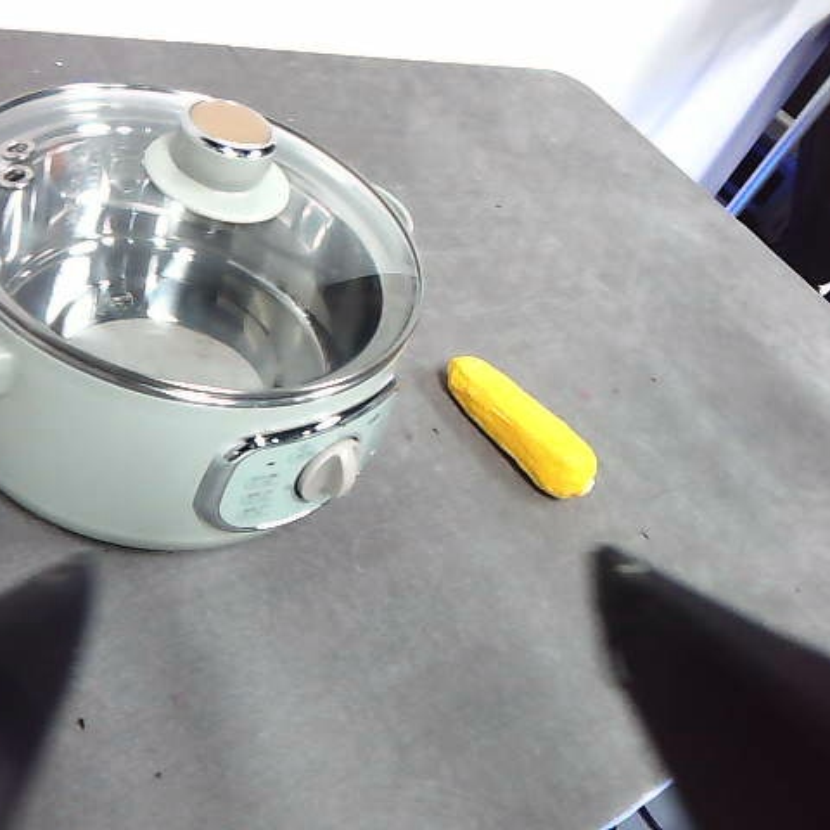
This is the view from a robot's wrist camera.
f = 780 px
which is closer to the gripper fingertips, the pot at x=177, y=294 or the knob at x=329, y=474?
A) the pot B) the knob
-> B) the knob
To bring the lid to the knob, is the motion to the right or to the left in the image?
A) right B) left
-> A) right
Regarding the picture, is the knob down or up from the lid?
A) up B) down
-> B) down
Moving 20 cm along the pointing direction, do the gripper's fingertips undershoot the lid?
A) Yes B) No
-> A) Yes
